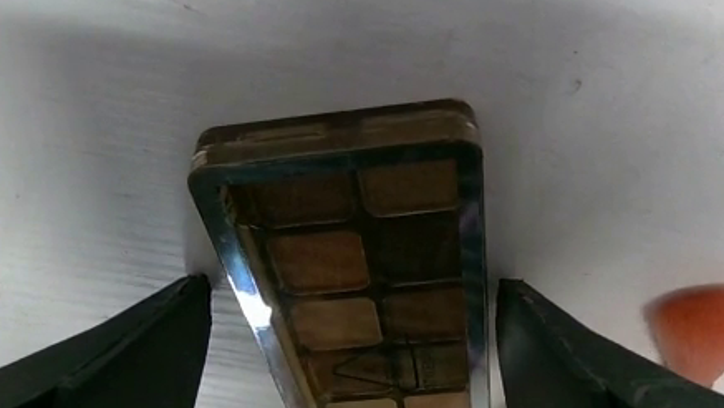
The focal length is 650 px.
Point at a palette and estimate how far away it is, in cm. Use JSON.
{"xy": [343, 218], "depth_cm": 12.1}
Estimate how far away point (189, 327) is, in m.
0.133
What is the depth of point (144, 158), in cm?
12.3
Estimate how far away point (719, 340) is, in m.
0.155
